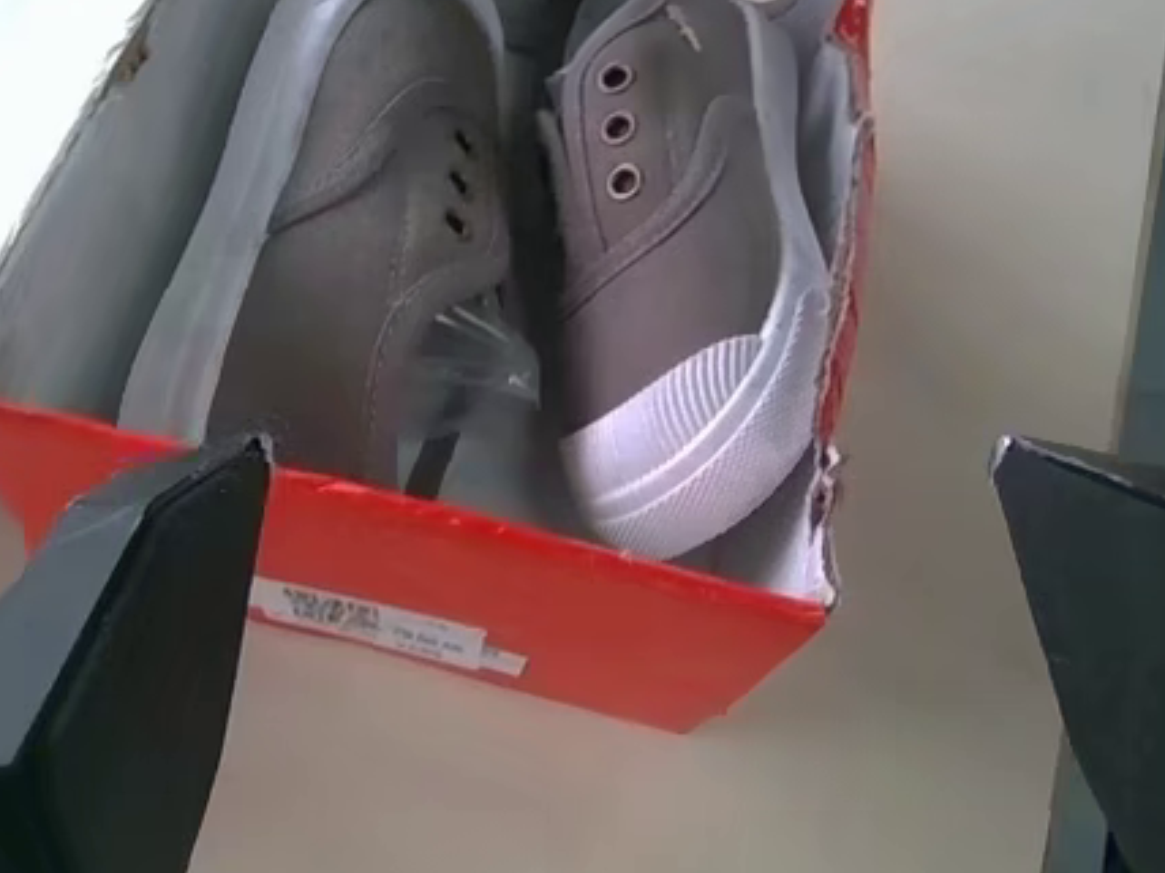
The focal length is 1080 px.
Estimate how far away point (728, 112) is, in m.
0.211
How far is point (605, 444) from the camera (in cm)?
18.9
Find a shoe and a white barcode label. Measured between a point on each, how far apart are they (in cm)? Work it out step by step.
Shoe: pixel (695, 303), depth ≈ 19.2 cm
White barcode label: pixel (303, 607), depth ≈ 19.8 cm
Offset in the image plane ≈ 9.0 cm
Depth offset = 19.8 - 19.2 = 0.6 cm
Total distance = √(offset in the image plane² + depth offset²) = √(9.0² + 0.6²) = 9.0 cm
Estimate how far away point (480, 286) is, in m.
0.201
